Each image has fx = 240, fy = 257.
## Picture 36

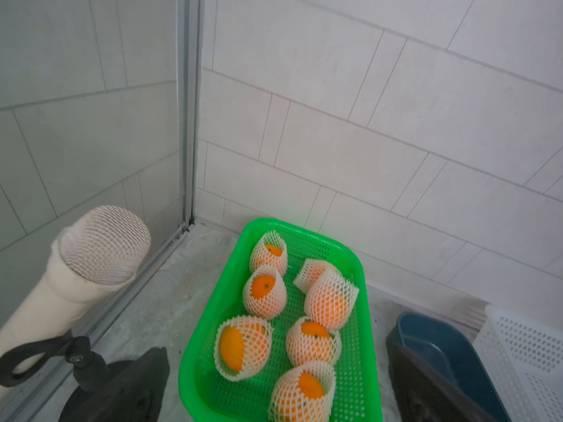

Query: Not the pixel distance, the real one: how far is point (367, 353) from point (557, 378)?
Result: About 49.2 centimeters.
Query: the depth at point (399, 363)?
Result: About 8.5 centimeters.
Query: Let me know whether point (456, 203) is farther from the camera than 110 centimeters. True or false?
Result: False.
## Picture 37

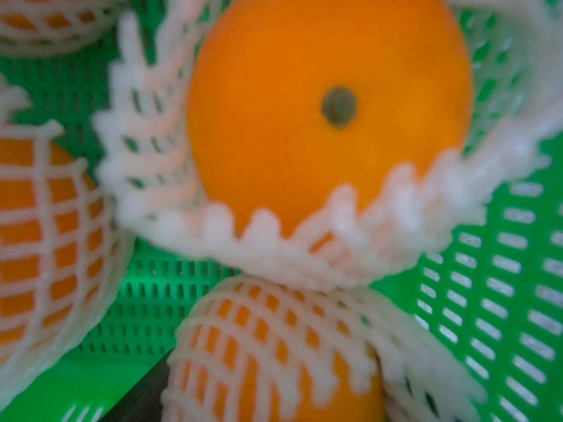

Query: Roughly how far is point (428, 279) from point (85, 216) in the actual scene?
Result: About 12.9 centimeters.
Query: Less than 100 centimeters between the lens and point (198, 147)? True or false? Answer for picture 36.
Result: True.
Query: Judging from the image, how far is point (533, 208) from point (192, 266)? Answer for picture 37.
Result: About 12.8 centimeters.
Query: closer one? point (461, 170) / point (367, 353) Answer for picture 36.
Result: Point (367, 353).
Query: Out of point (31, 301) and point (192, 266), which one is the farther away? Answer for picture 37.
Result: Point (192, 266).
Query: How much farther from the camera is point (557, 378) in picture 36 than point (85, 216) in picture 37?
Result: 41.4 centimeters.
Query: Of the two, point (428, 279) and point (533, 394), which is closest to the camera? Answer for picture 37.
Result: Point (533, 394).
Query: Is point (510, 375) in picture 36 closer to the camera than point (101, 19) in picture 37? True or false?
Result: False.
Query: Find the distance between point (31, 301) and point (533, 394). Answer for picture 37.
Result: About 14.2 centimeters.
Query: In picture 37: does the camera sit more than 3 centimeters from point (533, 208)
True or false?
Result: True.
